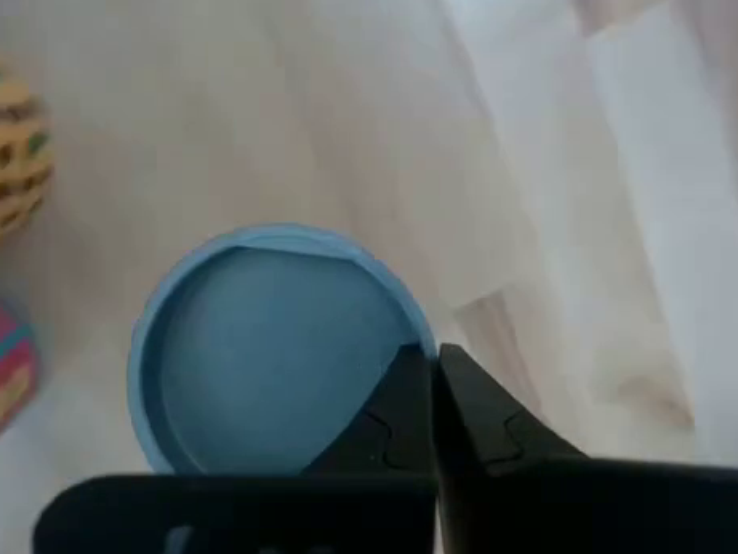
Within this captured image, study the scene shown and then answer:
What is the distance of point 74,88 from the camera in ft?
0.623

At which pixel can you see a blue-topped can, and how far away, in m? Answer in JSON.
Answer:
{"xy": [269, 357], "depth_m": 0.114}

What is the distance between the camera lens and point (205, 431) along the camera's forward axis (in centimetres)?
11.5

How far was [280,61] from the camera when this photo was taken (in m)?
0.191

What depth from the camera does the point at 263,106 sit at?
7.74 inches

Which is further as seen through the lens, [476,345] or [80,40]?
[476,345]

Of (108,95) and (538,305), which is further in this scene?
(538,305)

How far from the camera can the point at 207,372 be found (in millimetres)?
114

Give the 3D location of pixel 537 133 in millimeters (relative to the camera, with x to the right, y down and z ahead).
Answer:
(66, -56, 206)

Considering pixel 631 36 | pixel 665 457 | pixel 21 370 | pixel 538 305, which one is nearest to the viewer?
pixel 21 370

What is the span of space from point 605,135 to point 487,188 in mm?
51

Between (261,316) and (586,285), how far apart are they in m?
0.168

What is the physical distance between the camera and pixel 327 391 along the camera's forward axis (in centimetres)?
11.4

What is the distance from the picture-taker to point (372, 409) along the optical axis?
76mm

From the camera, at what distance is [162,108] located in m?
0.194

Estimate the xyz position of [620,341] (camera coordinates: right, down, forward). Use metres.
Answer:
(0.117, 0.030, 0.243)

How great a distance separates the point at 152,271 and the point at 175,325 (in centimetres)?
11.5

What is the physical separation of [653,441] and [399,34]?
0.755 feet
